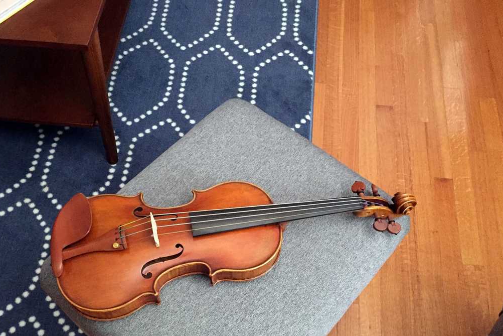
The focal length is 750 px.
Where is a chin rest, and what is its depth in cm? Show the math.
Position in the image: (69, 229)
Edge pixels: (52, 271), (84, 196)
Size in pixels = √((84 - 52)² + (271 - 196)²) = 82 px
Real size ≈ 12.9 cm
Depth = focal length · real size / size in pixels = 750 · 12.9 / 82 = 118.0 cm
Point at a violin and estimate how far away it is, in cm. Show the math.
Position in the image: (185, 241)
Edge pixels: (53, 265), (414, 199)
Size in pixels = √((414 - 53)² + (265 - 199)²) = 367 px
Real size ≈ 57.8 cm
Depth = focal length · real size / size in pixels = 750 · 57.8 / 367 = 118.1 cm
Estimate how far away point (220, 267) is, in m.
1.184
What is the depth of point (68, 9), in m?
1.427
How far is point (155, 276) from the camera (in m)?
1.169
